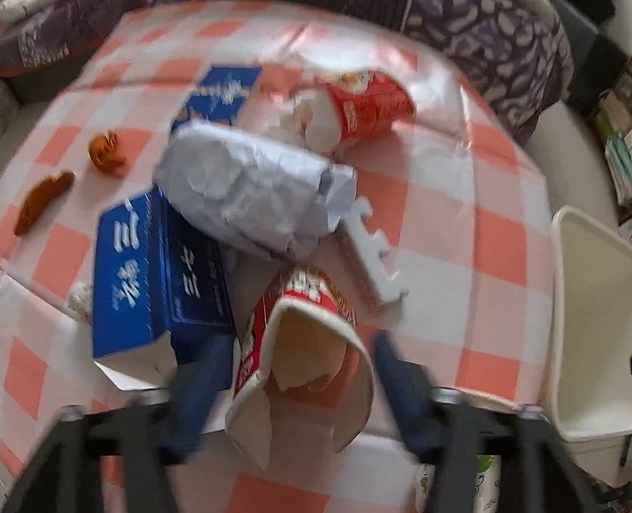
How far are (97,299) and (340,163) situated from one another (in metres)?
0.20

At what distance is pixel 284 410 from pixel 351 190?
0.14m

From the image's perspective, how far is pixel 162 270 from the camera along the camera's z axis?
0.459 ft

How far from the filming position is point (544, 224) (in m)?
0.22

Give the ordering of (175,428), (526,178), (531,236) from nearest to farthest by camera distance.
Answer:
(175,428) → (531,236) → (526,178)

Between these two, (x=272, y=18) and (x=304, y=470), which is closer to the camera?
(x=304, y=470)

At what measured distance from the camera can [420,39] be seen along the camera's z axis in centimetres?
35.8

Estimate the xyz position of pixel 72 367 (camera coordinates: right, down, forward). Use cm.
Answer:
(-18.0, 8.2, 15.8)

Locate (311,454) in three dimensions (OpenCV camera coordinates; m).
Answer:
(-0.001, 0.119, 0.153)

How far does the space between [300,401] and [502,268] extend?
0.18 m

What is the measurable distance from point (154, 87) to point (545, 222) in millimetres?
427

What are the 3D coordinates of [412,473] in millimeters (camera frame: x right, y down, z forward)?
(64, 138, 149)

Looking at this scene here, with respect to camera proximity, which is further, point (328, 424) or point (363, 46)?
point (363, 46)

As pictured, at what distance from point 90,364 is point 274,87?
290 mm

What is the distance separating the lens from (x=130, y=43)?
31.5 cm

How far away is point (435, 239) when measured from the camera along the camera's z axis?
0.21m

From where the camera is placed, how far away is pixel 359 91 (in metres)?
0.19

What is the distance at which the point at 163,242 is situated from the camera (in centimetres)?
15.0

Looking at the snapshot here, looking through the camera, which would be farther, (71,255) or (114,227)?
(71,255)

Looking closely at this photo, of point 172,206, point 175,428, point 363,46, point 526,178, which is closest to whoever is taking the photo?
point 175,428

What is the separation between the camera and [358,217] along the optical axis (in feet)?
0.64

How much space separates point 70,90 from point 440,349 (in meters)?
0.54

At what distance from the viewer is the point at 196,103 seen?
226mm
